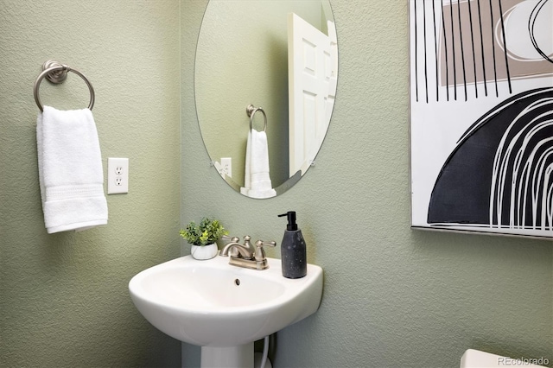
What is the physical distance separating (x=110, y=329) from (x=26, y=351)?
25cm

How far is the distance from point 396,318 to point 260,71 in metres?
0.94

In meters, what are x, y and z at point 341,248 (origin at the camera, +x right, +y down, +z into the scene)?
(0.21, 0.20, 1.02)

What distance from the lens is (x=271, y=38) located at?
1154 millimetres

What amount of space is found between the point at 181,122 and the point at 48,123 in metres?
0.55

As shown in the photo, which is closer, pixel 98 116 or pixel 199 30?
pixel 98 116

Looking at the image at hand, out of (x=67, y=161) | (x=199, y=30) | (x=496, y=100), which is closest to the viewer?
(x=496, y=100)

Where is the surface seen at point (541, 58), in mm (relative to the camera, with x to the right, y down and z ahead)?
(608, -289, 735)

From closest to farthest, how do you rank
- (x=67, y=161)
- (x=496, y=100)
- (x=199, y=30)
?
(x=496, y=100) < (x=67, y=161) < (x=199, y=30)

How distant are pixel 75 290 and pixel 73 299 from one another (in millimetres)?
27

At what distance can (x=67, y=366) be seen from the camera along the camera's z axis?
40.1 inches

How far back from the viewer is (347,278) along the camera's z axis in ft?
3.32

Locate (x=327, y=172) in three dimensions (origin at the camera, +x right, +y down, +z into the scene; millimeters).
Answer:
(165, -38, 1043)

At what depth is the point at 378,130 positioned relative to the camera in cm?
95

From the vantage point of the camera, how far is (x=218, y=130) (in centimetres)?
129

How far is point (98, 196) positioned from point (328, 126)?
75cm

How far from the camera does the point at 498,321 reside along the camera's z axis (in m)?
0.81

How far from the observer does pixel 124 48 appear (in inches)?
46.1

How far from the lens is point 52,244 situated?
987 mm

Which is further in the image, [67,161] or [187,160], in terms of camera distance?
[187,160]

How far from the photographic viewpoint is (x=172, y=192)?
1365 millimetres

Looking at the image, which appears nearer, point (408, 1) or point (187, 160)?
point (408, 1)

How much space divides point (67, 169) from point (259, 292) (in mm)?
684
